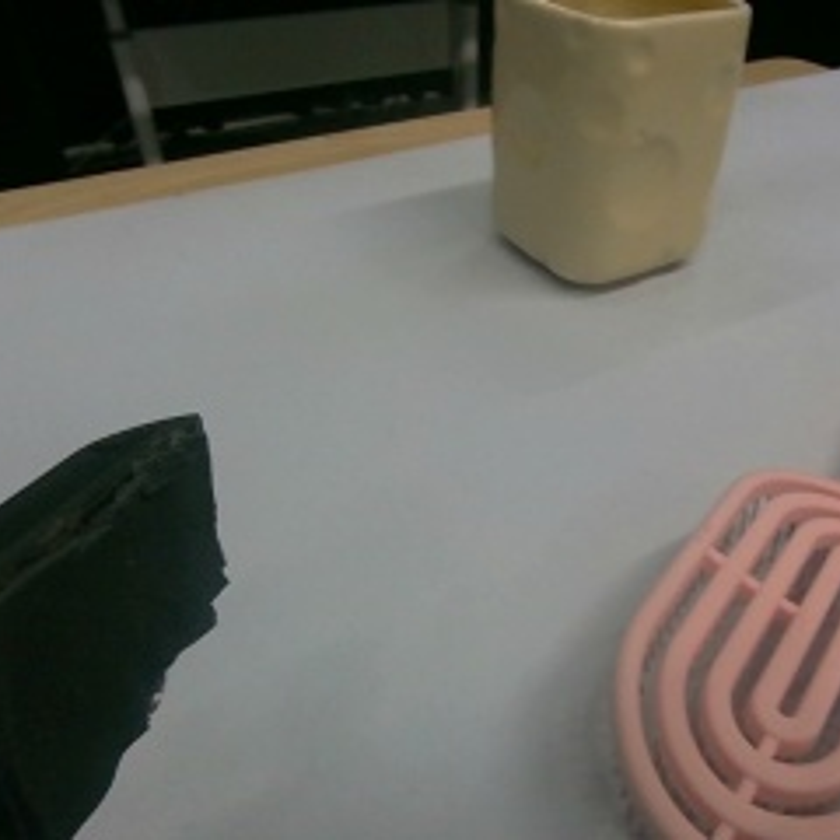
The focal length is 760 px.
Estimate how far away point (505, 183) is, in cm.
34.2
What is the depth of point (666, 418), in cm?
27.5
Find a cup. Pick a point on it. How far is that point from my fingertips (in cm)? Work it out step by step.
Where the fingertips would meet: pixel (582, 471), depth ≈ 11.4 cm
Cup: pixel (621, 134), depth ≈ 28.9 cm
Ahead = object depth - fingertip depth = 28.9 - 11.4 = 17.5 cm
Right of the fingertips ≈ 3.0 cm
Down from the fingertips ≈ -11.7 cm
Distance = √(ahead² + right² + down²) = √(17.5² + 3.0² + (-11.7)²) = 21.3 cm
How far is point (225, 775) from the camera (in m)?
0.17
